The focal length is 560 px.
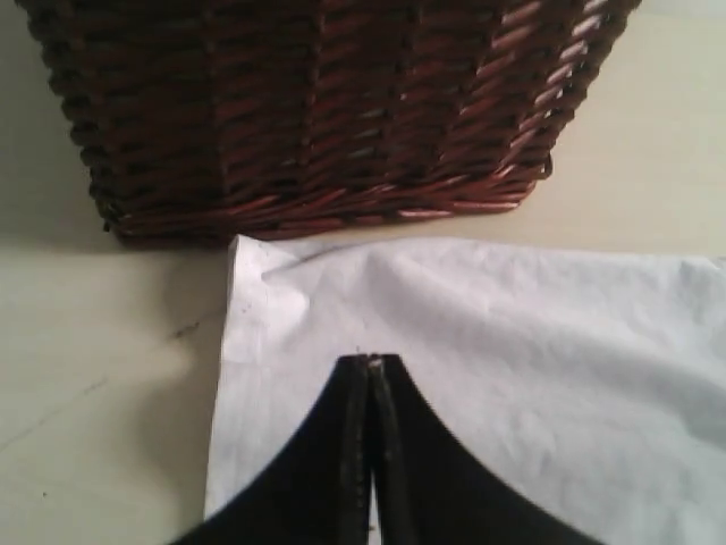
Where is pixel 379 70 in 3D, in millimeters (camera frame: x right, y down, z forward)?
(8, -78, 248)

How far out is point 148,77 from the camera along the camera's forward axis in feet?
0.74

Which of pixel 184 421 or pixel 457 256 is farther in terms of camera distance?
pixel 457 256

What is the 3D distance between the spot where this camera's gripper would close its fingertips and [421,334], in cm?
19.6

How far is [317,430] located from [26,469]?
22.2 centimetres

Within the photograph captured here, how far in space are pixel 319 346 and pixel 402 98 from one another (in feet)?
0.44

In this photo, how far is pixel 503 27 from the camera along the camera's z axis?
249 mm

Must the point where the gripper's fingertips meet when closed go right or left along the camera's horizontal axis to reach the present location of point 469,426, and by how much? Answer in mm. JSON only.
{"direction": "right", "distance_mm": 53}

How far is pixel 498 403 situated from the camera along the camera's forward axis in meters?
0.29

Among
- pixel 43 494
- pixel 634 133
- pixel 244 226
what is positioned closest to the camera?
pixel 43 494

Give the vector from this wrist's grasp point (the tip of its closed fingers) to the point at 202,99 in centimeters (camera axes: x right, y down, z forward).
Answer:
(-6.9, -9.5, 11.8)

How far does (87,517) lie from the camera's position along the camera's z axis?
0.24m

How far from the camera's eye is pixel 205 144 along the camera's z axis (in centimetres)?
25.9

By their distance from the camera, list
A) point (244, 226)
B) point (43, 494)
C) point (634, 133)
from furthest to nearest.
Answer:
point (634, 133), point (244, 226), point (43, 494)

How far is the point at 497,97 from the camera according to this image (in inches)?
11.33

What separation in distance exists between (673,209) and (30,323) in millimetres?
415

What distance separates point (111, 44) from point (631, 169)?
367mm

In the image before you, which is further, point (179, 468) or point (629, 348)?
point (629, 348)

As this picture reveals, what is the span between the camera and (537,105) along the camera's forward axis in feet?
1.00

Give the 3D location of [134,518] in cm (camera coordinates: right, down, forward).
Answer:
(-9.6, 11.5, 24.0)

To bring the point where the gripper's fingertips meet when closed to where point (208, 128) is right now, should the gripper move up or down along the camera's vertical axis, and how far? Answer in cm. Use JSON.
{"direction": "up", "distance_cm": 8.5}

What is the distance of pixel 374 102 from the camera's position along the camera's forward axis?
263 millimetres

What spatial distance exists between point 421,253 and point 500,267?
50mm

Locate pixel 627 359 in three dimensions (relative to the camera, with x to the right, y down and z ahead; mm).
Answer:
(153, 64, 322)

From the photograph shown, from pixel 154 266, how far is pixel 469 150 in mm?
188

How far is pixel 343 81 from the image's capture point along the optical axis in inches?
9.72

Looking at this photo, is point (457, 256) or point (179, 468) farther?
point (457, 256)
